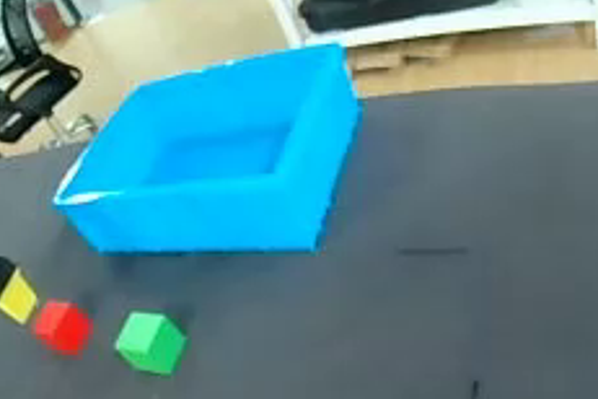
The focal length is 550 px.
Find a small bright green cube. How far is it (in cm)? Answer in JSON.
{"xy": [151, 343], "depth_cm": 34.7}
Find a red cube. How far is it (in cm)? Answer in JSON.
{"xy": [63, 327], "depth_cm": 40.2}
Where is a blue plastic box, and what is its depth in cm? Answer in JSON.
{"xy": [218, 159], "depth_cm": 50.4}
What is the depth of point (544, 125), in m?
0.381
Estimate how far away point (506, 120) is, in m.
0.401
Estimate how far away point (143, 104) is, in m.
0.519
